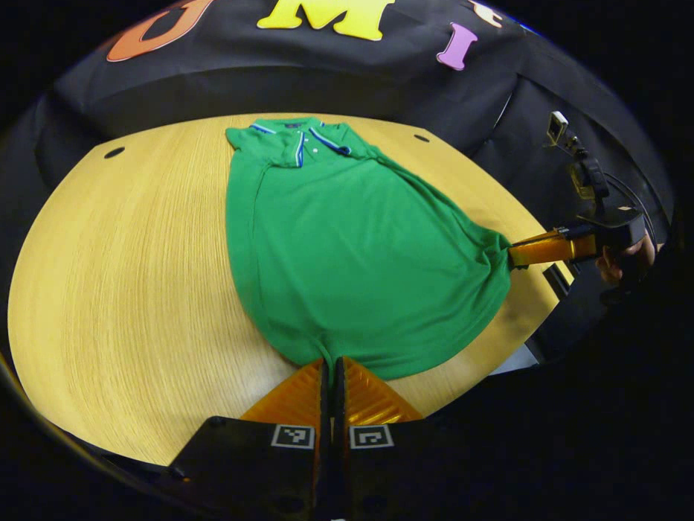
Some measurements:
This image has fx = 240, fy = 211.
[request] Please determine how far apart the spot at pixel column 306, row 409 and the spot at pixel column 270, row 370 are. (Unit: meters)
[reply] around 0.073 m
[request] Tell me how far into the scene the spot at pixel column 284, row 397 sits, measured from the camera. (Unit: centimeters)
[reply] around 9.3 cm
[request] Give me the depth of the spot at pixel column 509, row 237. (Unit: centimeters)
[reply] around 35.2 cm
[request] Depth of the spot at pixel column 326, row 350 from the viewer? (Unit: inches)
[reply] around 6.4 in
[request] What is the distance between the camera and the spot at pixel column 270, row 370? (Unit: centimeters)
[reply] around 14.6 cm
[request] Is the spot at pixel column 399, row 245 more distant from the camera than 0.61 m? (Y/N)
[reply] N
